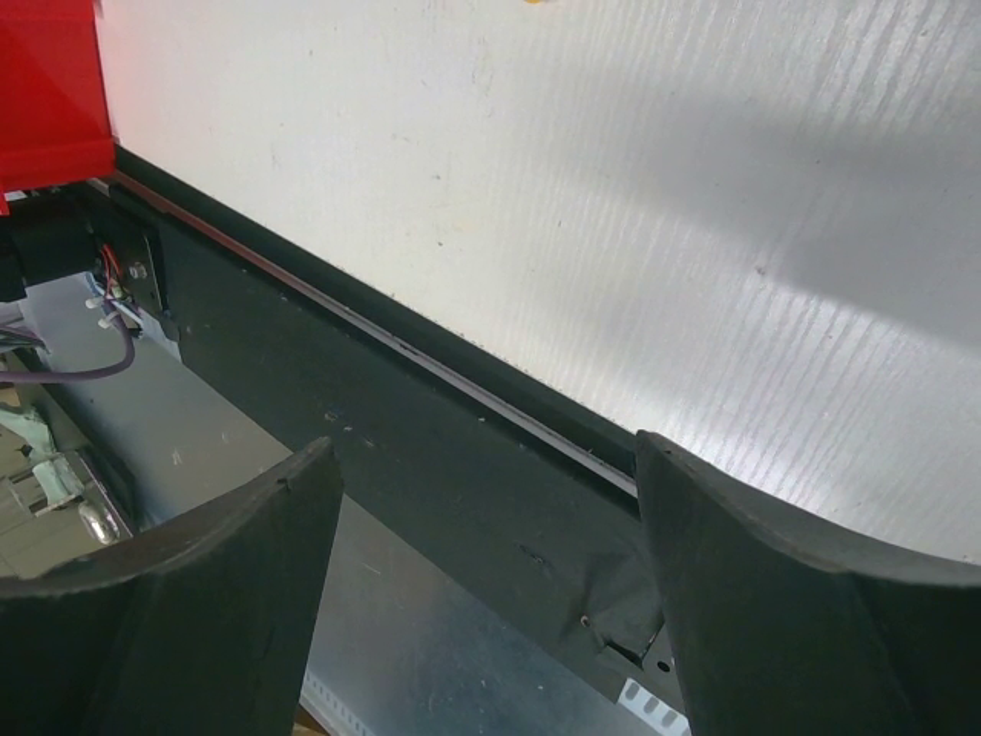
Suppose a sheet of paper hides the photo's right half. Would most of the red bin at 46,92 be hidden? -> no
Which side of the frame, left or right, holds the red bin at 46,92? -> left
